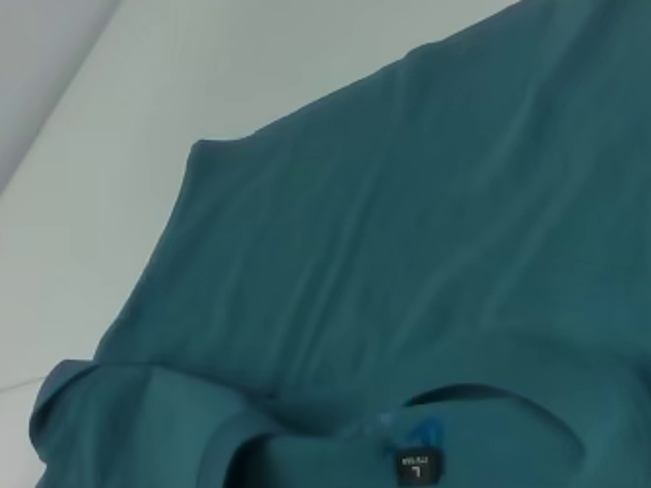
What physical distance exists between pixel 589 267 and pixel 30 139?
2.573 feet

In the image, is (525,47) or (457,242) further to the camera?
(525,47)

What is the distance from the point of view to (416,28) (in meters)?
0.69

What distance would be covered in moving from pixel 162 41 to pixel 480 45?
0.49 m

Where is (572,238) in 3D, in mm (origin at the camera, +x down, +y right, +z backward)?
(-2, 95, -456)

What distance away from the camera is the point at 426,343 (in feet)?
1.56

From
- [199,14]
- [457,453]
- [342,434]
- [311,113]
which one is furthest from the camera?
[199,14]

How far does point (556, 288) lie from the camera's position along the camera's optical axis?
1.453 ft

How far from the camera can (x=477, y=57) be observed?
1.986 feet

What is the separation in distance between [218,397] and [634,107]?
0.731ft

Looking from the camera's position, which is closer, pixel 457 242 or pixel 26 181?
pixel 457 242

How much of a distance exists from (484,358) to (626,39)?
17.0cm

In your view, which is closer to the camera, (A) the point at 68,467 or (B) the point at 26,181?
(A) the point at 68,467

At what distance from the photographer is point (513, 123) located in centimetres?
53.9

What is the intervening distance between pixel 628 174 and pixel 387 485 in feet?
0.50

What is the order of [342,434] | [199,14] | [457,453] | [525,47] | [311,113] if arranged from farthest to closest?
[199,14] > [311,113] > [525,47] > [342,434] > [457,453]

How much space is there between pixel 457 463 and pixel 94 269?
0.43 metres

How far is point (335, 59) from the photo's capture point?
73.7 centimetres

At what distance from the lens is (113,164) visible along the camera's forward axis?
90.3cm

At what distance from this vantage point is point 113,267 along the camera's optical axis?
0.77 metres

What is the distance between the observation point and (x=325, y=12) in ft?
2.65

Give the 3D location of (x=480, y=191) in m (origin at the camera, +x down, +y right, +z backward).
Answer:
(-0.023, 0.069, -0.520)

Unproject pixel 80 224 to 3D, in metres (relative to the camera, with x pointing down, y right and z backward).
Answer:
(-0.014, -0.181, -0.865)
